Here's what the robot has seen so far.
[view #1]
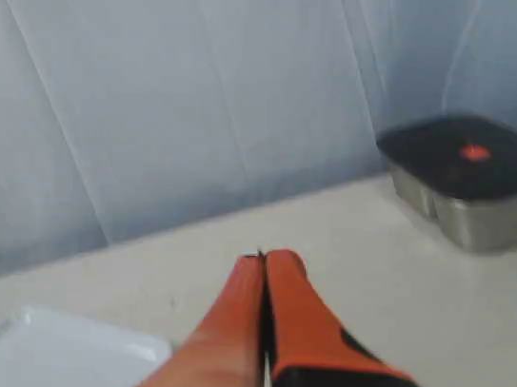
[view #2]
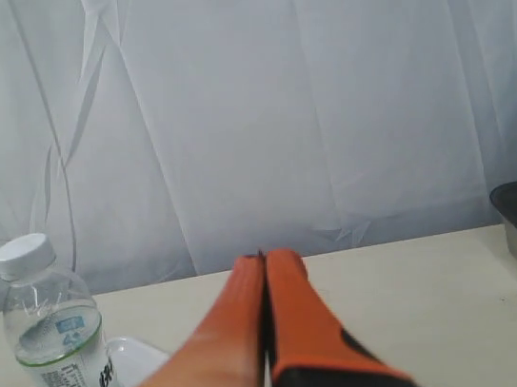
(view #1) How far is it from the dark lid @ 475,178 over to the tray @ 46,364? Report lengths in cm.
Roughly 48.6 cm in a straight line.
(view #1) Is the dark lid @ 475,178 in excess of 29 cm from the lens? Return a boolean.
True
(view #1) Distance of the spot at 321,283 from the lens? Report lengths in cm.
The spot at 321,283 sits about 51.8 cm away.
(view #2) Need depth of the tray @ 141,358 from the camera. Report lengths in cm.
The depth is 57.1 cm.
